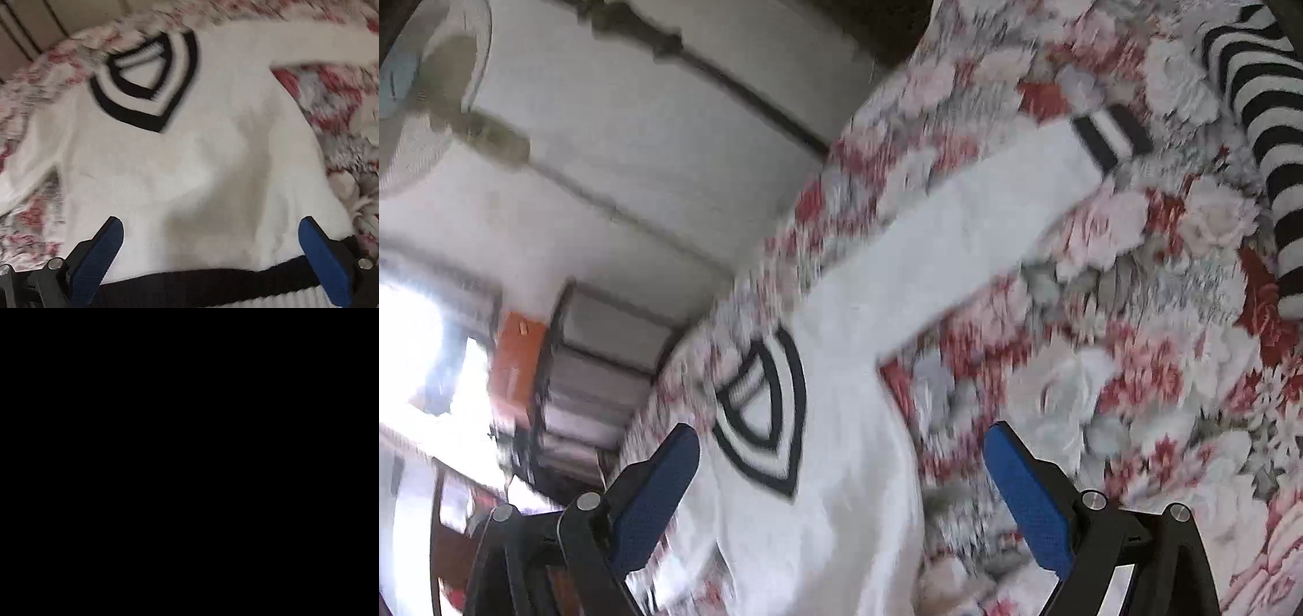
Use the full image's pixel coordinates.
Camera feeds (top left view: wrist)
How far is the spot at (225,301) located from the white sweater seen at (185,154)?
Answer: 159 mm
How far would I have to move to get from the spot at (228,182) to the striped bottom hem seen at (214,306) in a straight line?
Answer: 122 mm
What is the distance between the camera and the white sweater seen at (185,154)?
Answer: 239 mm
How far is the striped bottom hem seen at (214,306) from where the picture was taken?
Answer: 156 mm
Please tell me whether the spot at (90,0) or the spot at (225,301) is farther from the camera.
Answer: the spot at (90,0)
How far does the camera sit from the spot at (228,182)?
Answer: 206 mm
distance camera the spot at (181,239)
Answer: 193 mm
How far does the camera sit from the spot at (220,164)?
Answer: 217 mm
